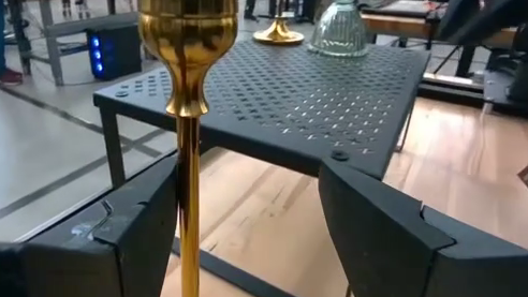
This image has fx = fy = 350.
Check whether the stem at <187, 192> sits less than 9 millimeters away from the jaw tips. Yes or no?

No

